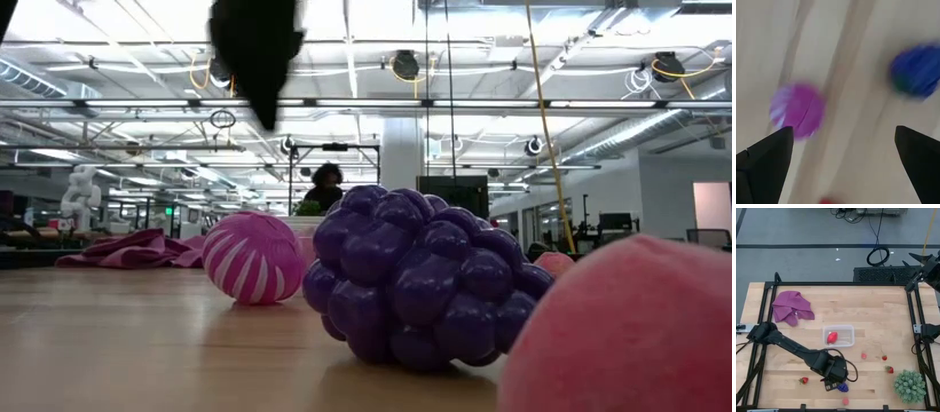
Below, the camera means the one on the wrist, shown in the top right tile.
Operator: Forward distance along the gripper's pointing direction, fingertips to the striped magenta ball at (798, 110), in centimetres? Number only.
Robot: 4.8
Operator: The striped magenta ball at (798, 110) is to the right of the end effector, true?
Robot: no
